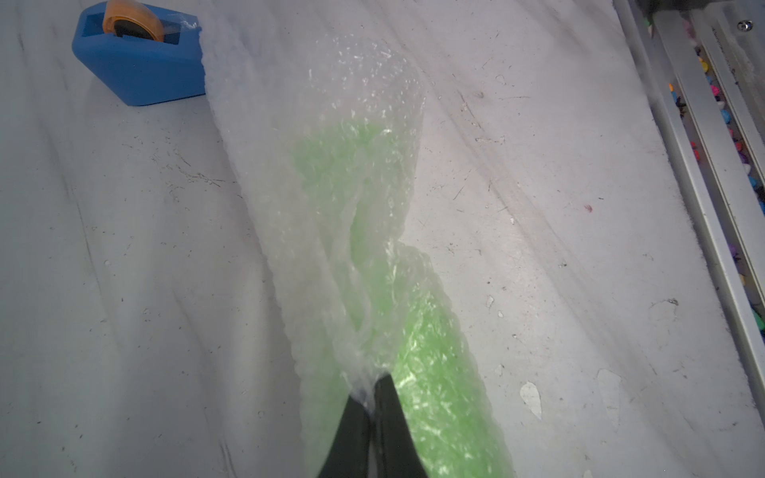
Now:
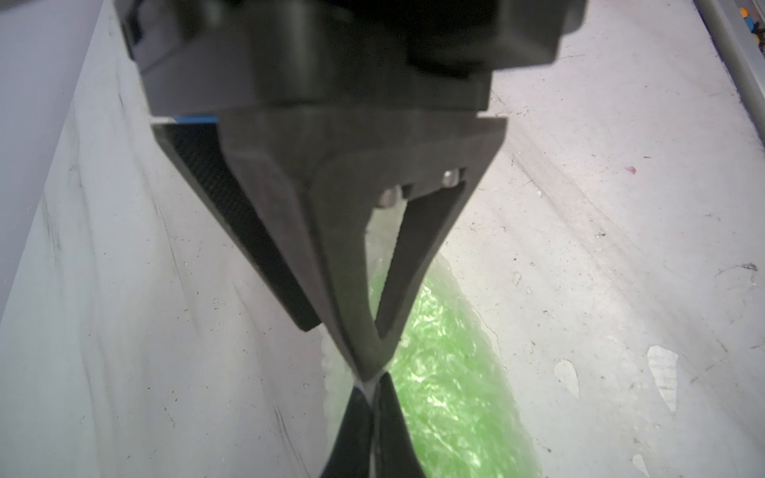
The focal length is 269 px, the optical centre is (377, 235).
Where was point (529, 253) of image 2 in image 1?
[501, 278]
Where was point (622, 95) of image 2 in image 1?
[583, 139]
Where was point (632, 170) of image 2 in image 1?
[589, 208]
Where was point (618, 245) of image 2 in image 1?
[577, 276]
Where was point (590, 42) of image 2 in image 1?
[558, 87]
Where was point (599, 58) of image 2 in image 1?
[565, 103]
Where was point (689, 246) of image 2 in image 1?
[631, 281]
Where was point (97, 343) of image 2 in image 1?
out of view
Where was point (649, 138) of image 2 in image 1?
[602, 182]
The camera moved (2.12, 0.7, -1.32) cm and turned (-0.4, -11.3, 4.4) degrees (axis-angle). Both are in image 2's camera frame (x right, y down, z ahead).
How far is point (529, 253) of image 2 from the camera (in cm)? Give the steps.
Match in image 1: (501, 278)
Lens distortion: small
Without the rotation = (501, 278) rotated by (0.4, 11.3, -4.4) degrees = (576, 268)
Disparity in x = 576 - 529 = 47 px
Pixels from centre = 576 - 377 = 199 px
Depth = (focal length * move right - pixels from centre * move ahead) / disparity = (269 * 2.12 - 199 * (-1.32)) / 47 = (570.28 - (-262.68)) / 47 = 832.96 / 47 = 17.7 cm
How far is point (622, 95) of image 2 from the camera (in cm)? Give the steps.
Match in image 1: (583, 139)
Lens distortion: small, but non-square pixels can throw off triangulation
Estimated depth ~ 18.6 cm
